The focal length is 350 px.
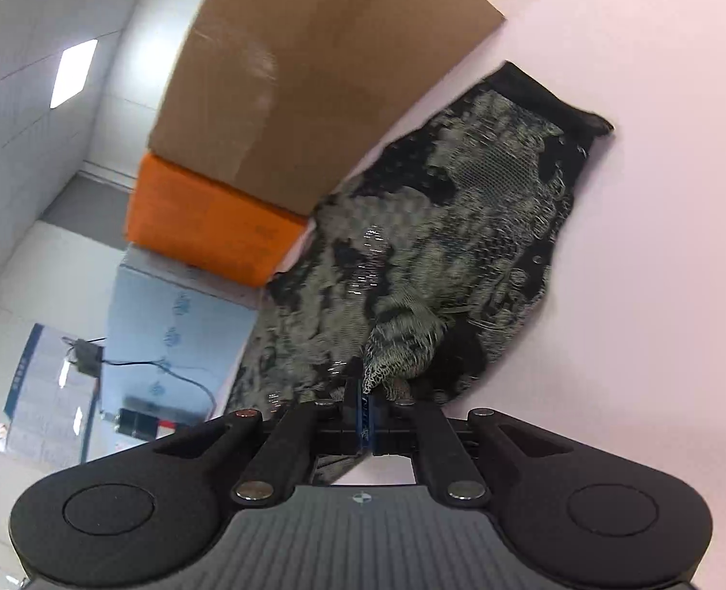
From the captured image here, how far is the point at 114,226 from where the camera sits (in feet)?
10.565

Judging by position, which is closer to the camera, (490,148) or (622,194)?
(622,194)

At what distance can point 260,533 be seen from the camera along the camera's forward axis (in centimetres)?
4.5

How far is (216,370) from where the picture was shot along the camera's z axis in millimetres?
716

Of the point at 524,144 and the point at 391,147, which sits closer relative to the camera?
the point at 524,144

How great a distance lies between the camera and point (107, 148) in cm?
330.7

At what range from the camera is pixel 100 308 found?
2643 mm

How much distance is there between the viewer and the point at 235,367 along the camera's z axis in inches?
27.37

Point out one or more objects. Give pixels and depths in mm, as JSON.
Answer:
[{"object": "brown box", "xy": [313, 90], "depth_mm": 386}]

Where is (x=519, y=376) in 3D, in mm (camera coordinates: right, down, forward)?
(88, 45, 188)

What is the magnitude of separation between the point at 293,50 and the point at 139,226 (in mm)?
400

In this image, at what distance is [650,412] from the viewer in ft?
0.387

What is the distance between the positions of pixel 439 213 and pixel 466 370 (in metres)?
0.140

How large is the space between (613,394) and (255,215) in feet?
1.734

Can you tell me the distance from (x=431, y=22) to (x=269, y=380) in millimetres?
510

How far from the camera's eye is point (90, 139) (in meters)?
3.190

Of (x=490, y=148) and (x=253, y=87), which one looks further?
(x=253, y=87)

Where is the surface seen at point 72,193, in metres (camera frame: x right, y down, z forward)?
(-3.360, -1.200, 3.073)
